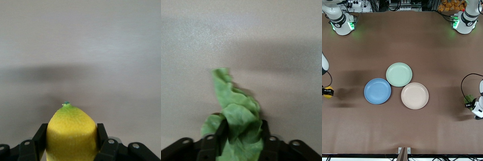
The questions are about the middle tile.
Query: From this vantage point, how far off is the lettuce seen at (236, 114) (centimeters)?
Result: About 13.5 centimeters
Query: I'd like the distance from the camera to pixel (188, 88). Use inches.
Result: About 6.1 inches
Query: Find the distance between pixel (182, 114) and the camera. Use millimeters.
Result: About 165 millimeters
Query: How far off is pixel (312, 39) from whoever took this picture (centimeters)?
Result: About 12.6 centimeters
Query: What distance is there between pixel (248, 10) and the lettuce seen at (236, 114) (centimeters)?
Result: About 10.5 centimeters
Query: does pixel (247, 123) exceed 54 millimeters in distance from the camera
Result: Yes
